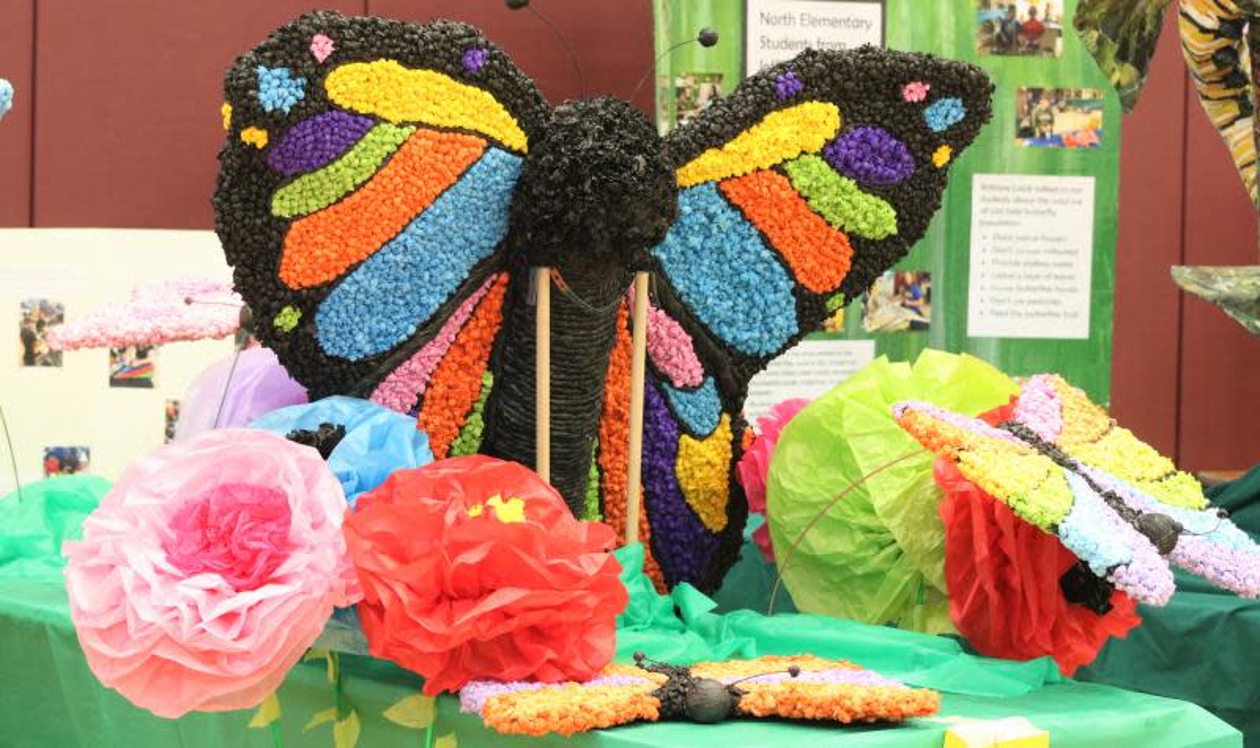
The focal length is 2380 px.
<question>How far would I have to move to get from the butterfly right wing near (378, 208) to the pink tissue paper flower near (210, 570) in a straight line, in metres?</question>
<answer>~0.63 metres</answer>
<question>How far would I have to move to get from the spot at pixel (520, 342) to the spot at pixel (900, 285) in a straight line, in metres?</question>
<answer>~1.95 metres</answer>
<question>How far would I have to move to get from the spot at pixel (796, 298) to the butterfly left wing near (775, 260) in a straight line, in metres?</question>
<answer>~0.07 metres</answer>
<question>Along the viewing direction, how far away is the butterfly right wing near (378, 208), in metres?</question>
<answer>~3.03 metres</answer>
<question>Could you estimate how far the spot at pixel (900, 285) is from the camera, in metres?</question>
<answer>~4.99 metres</answer>
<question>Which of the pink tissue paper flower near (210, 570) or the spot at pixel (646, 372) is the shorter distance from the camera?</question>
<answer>The pink tissue paper flower near (210, 570)</answer>
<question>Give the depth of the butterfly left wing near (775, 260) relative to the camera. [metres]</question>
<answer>~3.34 metres</answer>
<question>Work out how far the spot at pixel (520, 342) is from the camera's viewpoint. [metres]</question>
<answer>~3.18 metres</answer>
